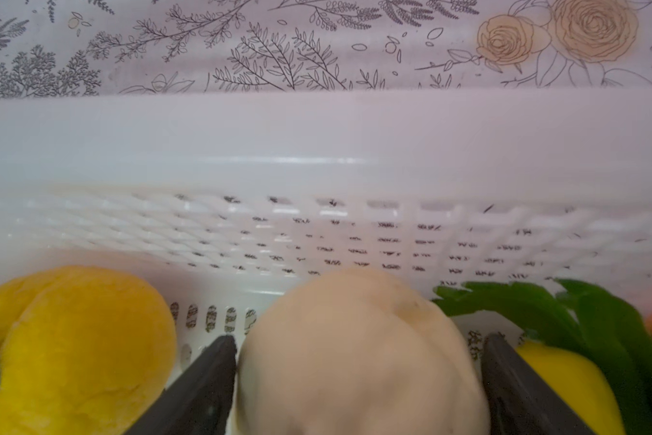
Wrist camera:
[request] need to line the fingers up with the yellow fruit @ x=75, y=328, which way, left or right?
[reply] left
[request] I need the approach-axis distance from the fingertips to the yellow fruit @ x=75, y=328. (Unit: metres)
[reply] Approximately 0.010 m.
